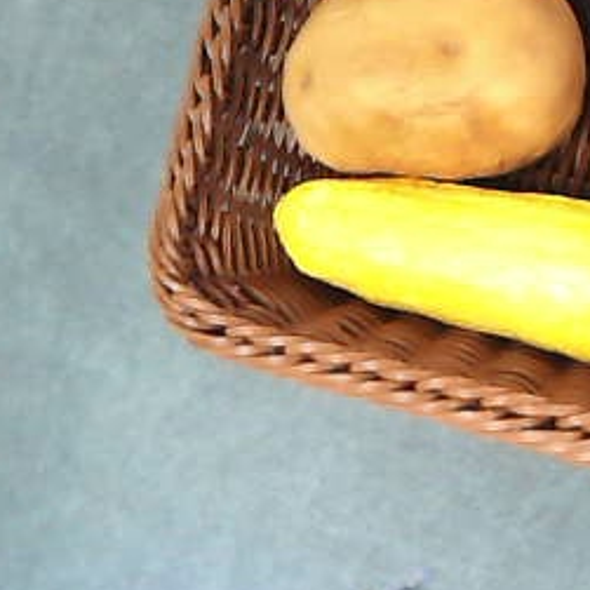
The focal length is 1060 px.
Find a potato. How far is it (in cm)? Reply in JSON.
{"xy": [428, 69], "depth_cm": 28.7}
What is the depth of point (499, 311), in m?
0.30
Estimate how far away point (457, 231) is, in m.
0.30
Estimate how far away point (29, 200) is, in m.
0.42
